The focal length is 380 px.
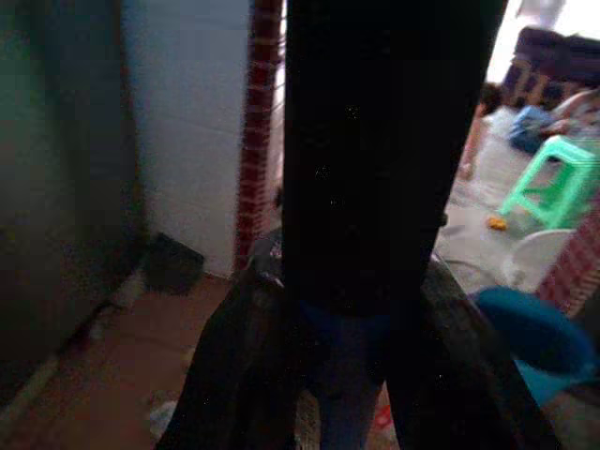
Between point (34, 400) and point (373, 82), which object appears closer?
point (373, 82)

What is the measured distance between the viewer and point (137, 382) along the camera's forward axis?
83.6cm

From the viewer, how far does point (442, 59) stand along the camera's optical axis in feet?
0.207

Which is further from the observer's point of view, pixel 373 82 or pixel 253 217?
pixel 253 217

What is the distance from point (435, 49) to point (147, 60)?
945 mm

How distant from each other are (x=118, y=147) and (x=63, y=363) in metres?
0.492

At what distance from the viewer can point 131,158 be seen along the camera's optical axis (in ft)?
2.981

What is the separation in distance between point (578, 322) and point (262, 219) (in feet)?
2.824

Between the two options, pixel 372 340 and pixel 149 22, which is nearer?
pixel 372 340

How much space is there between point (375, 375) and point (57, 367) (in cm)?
98.0

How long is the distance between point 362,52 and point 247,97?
2.704ft

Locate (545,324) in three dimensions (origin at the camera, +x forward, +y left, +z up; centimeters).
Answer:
(93.9, -59.6, -25.2)

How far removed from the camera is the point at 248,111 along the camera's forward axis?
85.7cm

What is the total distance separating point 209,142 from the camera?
932mm

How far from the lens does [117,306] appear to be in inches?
38.20

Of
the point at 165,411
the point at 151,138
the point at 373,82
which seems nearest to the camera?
the point at 373,82

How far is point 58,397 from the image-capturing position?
80.5 cm

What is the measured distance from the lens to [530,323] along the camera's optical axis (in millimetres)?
958

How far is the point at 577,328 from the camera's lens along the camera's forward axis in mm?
888

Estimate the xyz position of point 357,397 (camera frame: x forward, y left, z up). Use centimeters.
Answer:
(8.2, -1.2, -3.8)

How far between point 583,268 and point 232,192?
944 millimetres

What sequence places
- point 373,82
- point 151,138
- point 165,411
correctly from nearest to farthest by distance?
point 373,82
point 165,411
point 151,138

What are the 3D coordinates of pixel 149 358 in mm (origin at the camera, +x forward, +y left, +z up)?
(876, 348, -313)
